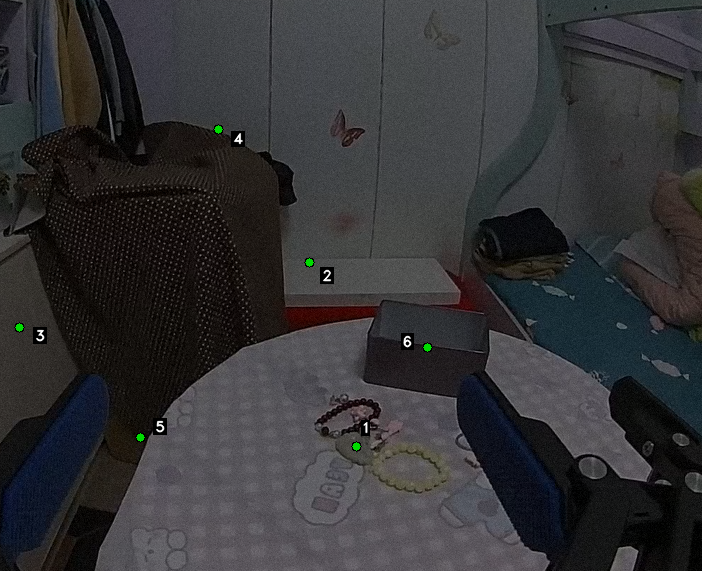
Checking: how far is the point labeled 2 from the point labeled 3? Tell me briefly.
107.2 centimetres
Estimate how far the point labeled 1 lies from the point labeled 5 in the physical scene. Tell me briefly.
Around 88.2 centimetres.
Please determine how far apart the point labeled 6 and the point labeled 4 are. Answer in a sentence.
They're about 125.0 centimetres apart.
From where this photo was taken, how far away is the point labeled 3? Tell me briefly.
Somewhere near 71.0 centimetres.
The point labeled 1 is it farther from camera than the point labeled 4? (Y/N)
N.
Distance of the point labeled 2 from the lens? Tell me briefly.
162.4 centimetres or so.
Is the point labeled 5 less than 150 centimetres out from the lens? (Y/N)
Y.
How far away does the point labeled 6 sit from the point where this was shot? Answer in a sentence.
The depth is 48.0 centimetres.
